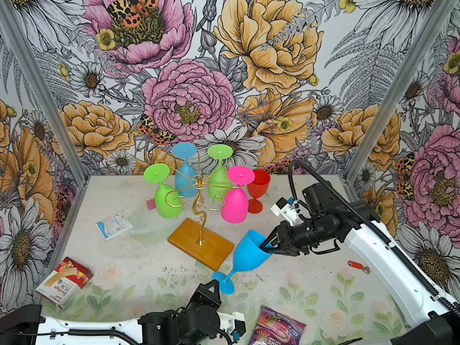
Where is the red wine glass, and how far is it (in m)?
(259, 188), 1.042 m
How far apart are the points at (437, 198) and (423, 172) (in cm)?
9.9
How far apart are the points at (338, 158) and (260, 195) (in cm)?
43.6
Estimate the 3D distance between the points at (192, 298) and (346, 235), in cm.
37.1
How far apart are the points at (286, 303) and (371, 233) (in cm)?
46.5
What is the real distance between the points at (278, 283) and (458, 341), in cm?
51.9
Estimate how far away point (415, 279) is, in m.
0.450
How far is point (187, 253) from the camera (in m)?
0.991
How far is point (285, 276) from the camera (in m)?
0.949
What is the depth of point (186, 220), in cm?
107.5
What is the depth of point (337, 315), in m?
0.865
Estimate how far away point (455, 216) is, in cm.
76.3
